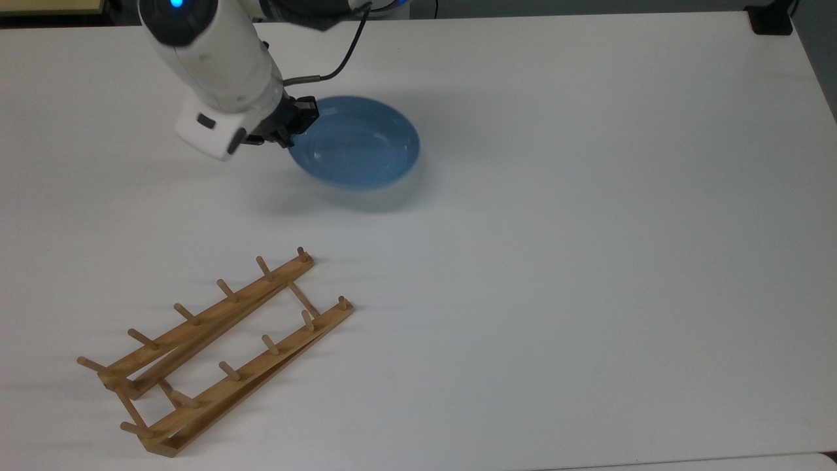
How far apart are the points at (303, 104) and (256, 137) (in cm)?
8.6
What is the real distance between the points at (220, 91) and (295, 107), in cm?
17.5
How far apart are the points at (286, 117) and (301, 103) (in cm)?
4.6
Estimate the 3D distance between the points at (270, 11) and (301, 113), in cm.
20.1
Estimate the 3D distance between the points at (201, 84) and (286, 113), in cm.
15.9
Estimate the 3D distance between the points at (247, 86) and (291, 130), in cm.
21.2
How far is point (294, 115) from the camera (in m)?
0.736
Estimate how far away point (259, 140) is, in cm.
78.1
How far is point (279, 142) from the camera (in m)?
0.810
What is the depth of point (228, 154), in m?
0.631
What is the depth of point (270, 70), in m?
0.607
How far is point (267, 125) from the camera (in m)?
0.684
